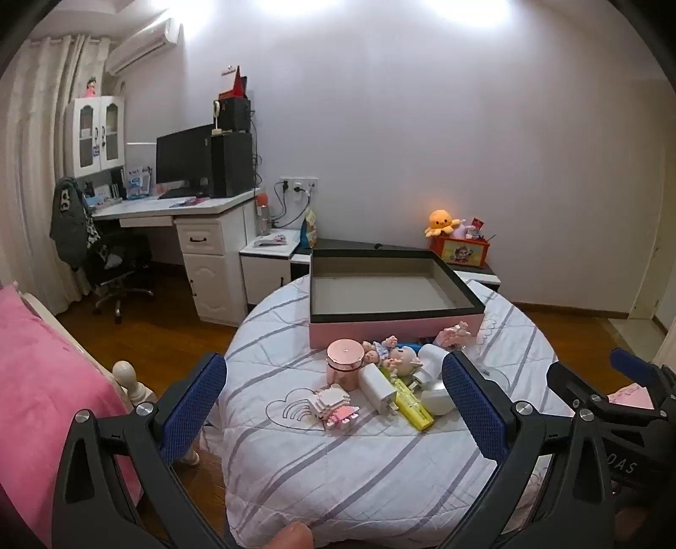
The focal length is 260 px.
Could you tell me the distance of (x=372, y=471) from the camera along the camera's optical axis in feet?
0.66

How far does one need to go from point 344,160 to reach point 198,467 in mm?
1688

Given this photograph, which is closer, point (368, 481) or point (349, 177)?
point (368, 481)

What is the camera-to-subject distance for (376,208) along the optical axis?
1541 millimetres

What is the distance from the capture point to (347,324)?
1.163ft

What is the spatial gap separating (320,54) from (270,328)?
1.61 meters

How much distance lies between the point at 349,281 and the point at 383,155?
1.15 m

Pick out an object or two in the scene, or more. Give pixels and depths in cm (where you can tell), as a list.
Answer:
- pink bed (42, 401)
- office chair (114, 262): 128.5 cm
- pink block toy (336, 408): 25.5 cm
- rose-gold jar (344, 361): 28.4 cm
- baby doll (393, 357): 31.5 cm
- white charger (378, 387): 26.5 cm

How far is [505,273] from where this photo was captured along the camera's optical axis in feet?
5.10

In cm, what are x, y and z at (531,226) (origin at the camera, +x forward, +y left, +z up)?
(137.2, -136.7, 35.3)

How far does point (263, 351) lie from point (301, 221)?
1.38 m

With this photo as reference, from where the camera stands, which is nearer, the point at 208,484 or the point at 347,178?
the point at 208,484

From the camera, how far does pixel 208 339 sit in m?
1.36

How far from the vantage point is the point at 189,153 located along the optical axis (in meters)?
1.38

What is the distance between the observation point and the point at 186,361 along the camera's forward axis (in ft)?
3.89

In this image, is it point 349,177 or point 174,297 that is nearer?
point 349,177

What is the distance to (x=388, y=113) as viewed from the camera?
1267 millimetres

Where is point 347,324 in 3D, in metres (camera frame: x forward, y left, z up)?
(0.354, -0.021, -0.064)
